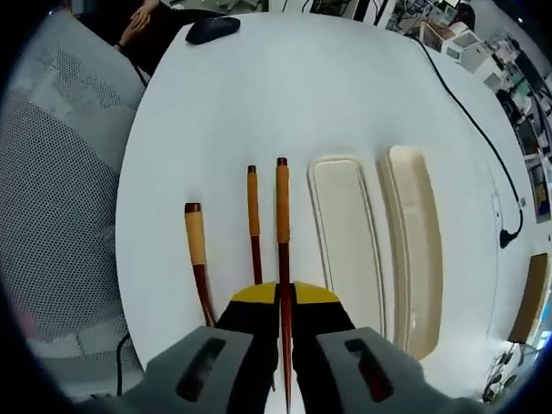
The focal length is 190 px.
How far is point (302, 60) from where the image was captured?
8.33 inches

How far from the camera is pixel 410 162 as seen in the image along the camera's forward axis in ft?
0.54

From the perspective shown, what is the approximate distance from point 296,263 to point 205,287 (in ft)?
0.27

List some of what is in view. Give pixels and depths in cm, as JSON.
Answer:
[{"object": "white table", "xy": [280, 85], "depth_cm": 19.9}, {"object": "tray", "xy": [344, 235], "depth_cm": 16.4}, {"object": "spoon", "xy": [196, 257], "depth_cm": 15.2}, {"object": "lid", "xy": [412, 239], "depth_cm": 15.2}]

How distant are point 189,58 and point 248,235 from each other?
287 millimetres

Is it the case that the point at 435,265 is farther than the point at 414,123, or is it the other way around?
the point at 414,123

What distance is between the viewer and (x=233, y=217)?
167mm

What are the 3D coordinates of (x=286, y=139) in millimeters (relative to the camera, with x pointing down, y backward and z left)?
(-67, -183, -11)

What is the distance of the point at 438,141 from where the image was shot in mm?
191

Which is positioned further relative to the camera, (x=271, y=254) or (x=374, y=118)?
(x=374, y=118)

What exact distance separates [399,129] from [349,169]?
103mm

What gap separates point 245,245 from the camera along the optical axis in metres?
0.16

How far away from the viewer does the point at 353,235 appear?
0.538 ft

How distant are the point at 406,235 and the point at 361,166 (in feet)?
0.27

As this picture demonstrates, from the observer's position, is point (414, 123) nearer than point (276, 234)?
No

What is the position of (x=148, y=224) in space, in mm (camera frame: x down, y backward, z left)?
(19, -164, 129)

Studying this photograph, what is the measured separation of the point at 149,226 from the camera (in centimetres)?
16.3

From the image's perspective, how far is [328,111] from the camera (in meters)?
0.19
